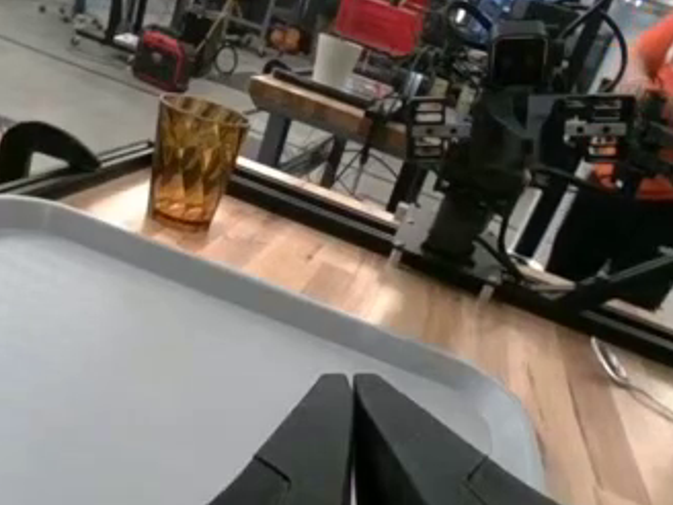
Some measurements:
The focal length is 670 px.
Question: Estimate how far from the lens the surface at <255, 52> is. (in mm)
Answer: 5621 millimetres

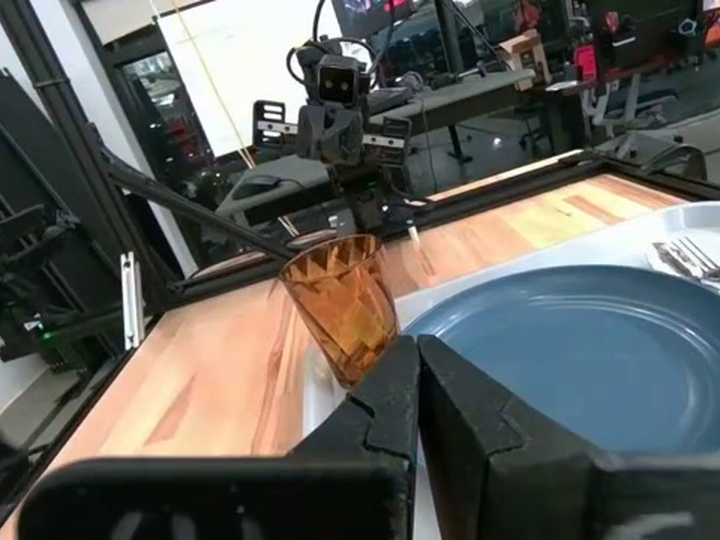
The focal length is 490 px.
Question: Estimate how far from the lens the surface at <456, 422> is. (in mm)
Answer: 72 millimetres

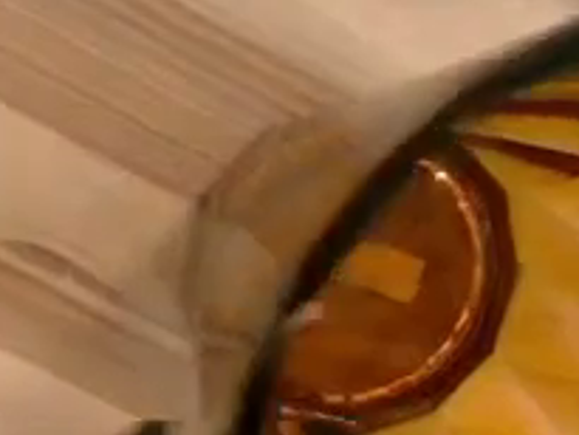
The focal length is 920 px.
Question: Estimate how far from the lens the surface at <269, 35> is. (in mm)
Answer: 186 millimetres

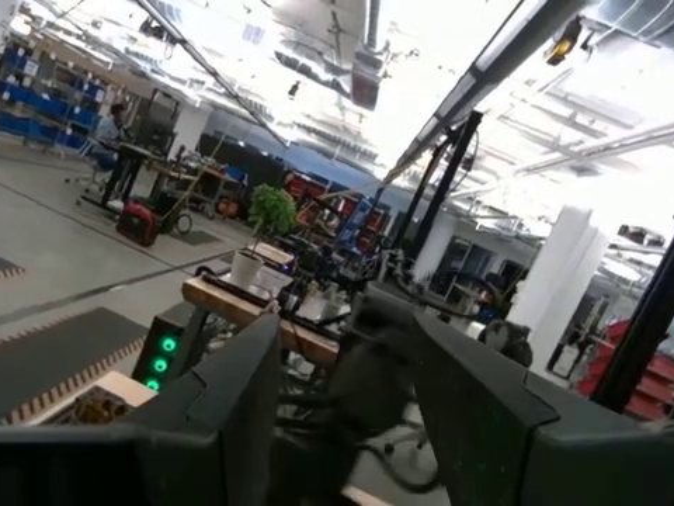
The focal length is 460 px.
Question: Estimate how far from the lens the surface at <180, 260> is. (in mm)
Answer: 5375 millimetres

